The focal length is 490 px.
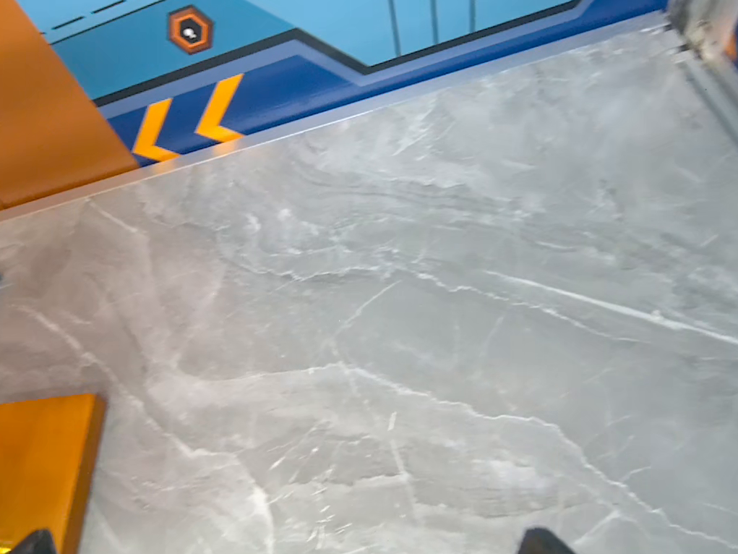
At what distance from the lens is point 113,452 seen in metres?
0.36

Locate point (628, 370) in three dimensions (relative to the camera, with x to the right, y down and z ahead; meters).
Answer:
(0.158, 0.055, 0.338)

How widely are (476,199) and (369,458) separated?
21.5 centimetres

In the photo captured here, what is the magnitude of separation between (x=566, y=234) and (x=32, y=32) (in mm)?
498

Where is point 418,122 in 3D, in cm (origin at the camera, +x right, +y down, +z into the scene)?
(4.3, -13.8, 47.9)

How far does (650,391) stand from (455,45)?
347 mm

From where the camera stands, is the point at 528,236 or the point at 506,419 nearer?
the point at 506,419

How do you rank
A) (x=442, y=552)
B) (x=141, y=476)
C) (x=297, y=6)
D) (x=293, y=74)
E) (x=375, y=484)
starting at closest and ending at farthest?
(x=442, y=552) → (x=375, y=484) → (x=141, y=476) → (x=297, y=6) → (x=293, y=74)

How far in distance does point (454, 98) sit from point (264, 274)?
24.1 cm

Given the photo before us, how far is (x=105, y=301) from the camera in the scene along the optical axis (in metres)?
0.44

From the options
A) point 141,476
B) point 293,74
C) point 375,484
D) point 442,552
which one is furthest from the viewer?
point 293,74

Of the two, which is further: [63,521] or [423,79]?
[423,79]

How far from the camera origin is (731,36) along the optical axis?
1.643ft

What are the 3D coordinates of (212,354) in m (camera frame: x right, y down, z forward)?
(-0.133, 0.061, 0.392)

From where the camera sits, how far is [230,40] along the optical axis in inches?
18.04

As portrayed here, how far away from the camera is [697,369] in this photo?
0.33 meters

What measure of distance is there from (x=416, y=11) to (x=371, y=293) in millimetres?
263

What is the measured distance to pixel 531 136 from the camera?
0.44m

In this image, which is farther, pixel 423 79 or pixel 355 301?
pixel 423 79

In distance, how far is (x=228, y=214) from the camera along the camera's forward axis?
18.33 inches

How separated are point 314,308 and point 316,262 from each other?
42 mm

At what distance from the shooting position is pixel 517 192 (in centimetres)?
41.9

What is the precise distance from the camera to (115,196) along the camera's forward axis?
512mm
